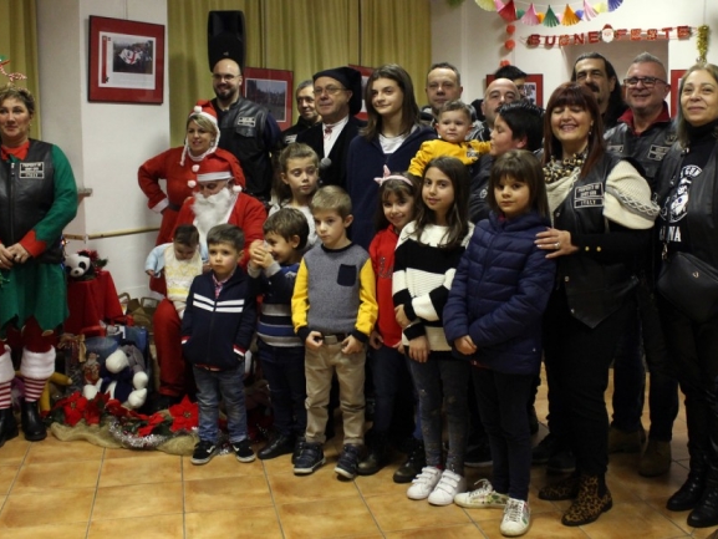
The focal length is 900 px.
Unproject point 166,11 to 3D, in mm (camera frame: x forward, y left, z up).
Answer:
(5571, 1189, 1589)

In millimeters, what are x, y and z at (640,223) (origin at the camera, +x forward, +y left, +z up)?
(2881, -911, 149)

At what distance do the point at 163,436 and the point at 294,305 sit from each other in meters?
0.94

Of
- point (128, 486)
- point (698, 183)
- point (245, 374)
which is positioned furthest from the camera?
point (245, 374)

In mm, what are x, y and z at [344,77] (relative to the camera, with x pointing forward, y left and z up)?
(4199, 70, 896)

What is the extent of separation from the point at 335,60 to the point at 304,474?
4.30m

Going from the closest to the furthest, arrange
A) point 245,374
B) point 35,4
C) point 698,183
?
point 698,183 < point 245,374 < point 35,4

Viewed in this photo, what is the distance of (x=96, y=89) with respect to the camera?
205 inches

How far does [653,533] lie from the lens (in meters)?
3.03

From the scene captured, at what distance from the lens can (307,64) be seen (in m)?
6.96

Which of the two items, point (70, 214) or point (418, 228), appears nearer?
point (418, 228)

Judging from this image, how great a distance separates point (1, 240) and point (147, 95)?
5.78 ft

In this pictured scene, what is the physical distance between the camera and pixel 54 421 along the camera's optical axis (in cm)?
427

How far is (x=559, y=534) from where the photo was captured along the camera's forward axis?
303 cm

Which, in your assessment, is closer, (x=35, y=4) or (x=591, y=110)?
(x=591, y=110)

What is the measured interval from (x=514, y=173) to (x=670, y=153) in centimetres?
60

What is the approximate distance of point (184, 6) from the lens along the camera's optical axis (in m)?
6.07

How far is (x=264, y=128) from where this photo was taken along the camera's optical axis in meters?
4.88

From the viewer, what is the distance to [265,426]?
4104mm

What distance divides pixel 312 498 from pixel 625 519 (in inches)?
45.0

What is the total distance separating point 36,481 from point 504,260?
2.10m

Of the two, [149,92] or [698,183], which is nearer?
[698,183]

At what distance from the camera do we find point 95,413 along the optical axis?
422 centimetres
